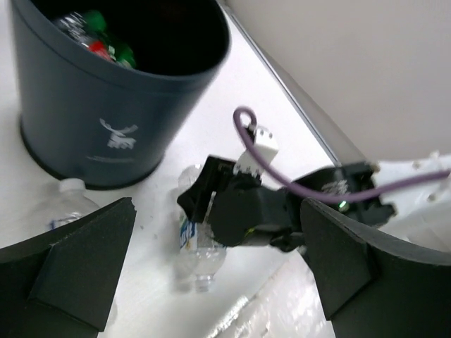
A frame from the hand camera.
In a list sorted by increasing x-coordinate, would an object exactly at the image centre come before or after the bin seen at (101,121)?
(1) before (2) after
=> 2
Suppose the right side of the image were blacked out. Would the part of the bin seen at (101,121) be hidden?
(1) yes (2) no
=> 2
